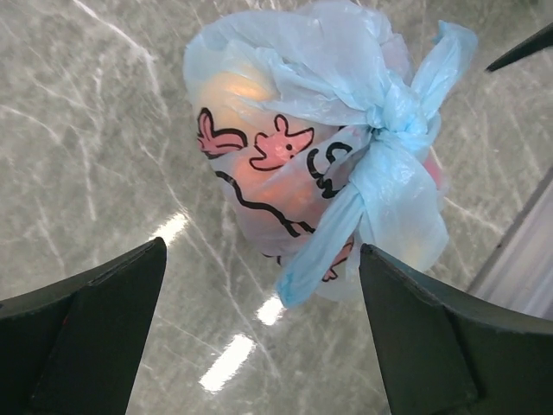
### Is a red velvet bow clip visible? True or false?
false

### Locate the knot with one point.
x=392, y=143

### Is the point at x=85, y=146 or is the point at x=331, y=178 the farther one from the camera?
the point at x=85, y=146

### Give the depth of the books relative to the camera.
no books in view

